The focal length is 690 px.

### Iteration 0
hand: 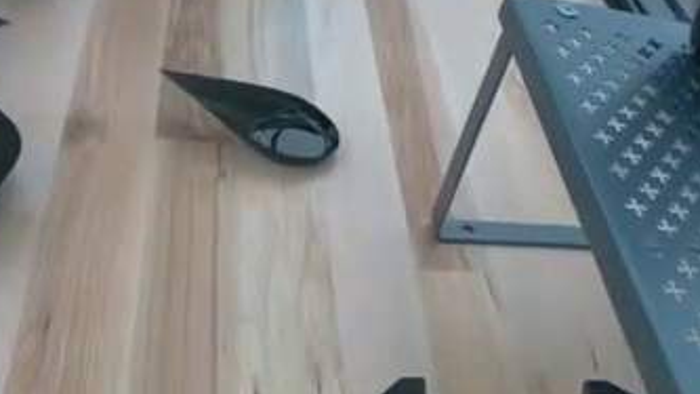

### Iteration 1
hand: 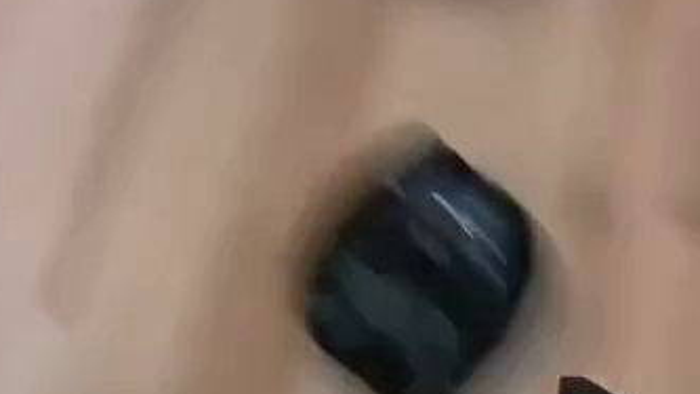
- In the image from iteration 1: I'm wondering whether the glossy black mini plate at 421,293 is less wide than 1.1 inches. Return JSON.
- {"result": false}
